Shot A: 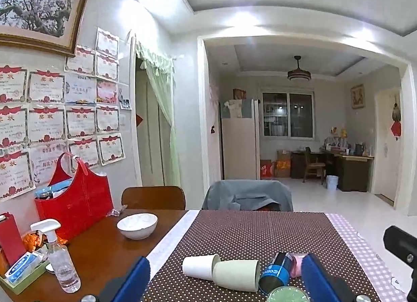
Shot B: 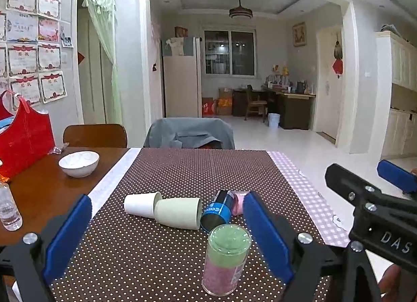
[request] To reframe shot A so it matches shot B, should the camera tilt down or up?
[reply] down
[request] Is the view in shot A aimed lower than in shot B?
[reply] no
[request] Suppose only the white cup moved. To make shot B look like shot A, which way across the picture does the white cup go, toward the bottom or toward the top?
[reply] toward the bottom
